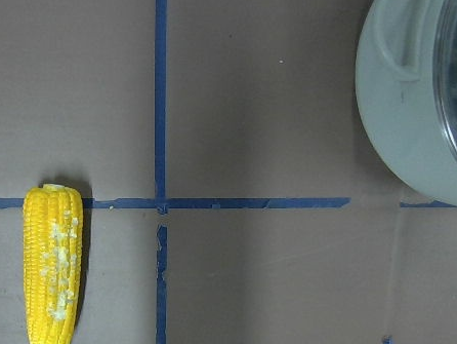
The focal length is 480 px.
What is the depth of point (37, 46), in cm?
41.4
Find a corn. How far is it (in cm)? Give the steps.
Location: (53, 205)
Opposite edges: (24, 280), (79, 280)
Size in pixels = 79 - 24 = 55 px
True size ≈ 4.8 cm
Distance = focal length × true size / size in pixels = 480 × 4.8 / 55 = 41.9 cm
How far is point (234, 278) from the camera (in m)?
0.47
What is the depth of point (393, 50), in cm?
32.5
